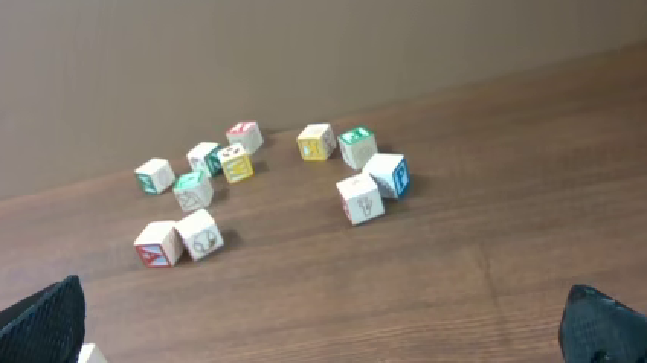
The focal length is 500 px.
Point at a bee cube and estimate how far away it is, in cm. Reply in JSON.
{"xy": [356, 188], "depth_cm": 42.8}
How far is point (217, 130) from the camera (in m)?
0.653
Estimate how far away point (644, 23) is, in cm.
58.7
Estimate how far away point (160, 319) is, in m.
0.387
